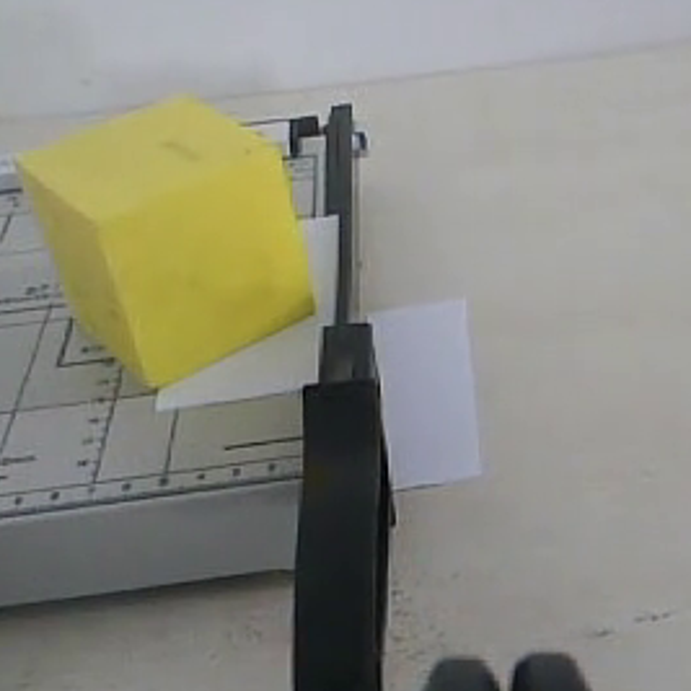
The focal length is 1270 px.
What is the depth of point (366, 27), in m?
0.650
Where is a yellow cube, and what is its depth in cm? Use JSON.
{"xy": [161, 203], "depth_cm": 36.9}
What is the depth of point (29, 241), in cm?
48.0
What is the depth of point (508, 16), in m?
0.653
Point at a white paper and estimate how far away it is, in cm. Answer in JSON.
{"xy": [425, 368], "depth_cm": 45.8}
